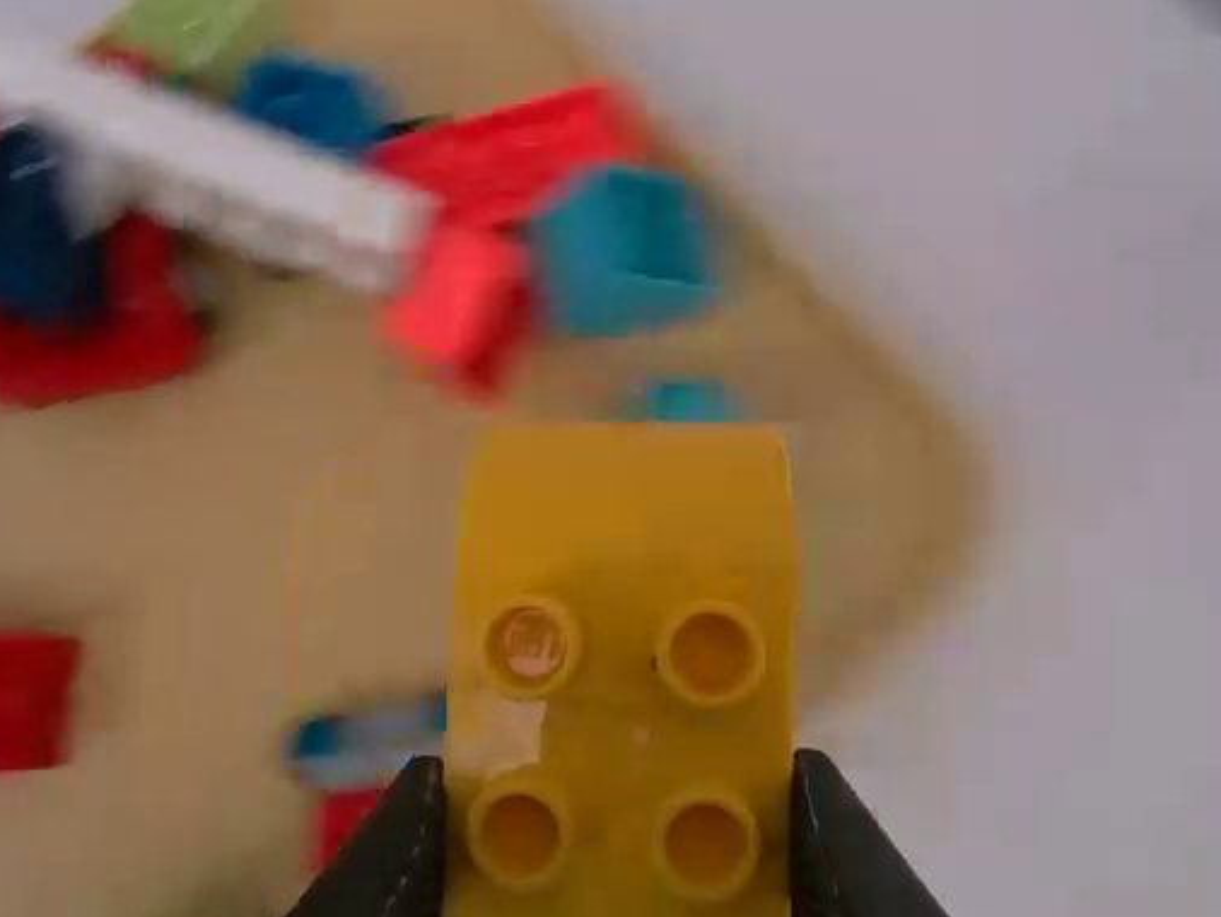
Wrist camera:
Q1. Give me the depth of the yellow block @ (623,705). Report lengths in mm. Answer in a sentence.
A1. The camera is separated from the yellow block @ (623,705) by 87 mm.

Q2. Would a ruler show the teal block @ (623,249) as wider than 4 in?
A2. nope

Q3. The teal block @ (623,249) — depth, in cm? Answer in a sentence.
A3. From the viewpoint of this photo, the teal block @ (623,249) is 22.1 cm away.

